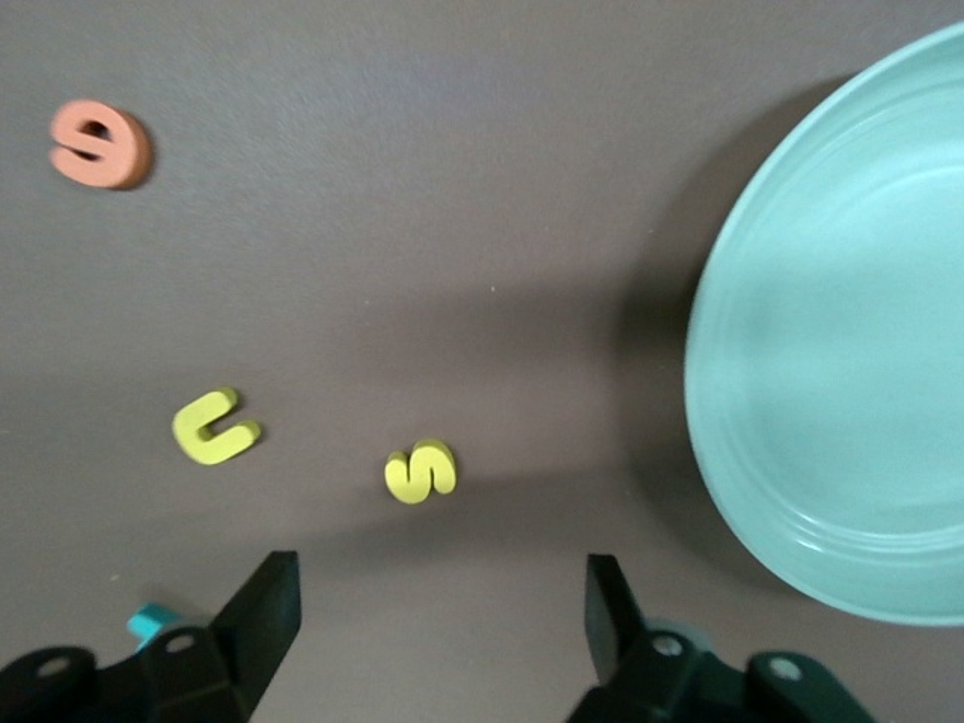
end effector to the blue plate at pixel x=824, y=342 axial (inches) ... 2
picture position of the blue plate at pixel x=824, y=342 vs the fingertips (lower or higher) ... higher
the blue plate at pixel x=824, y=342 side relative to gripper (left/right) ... right
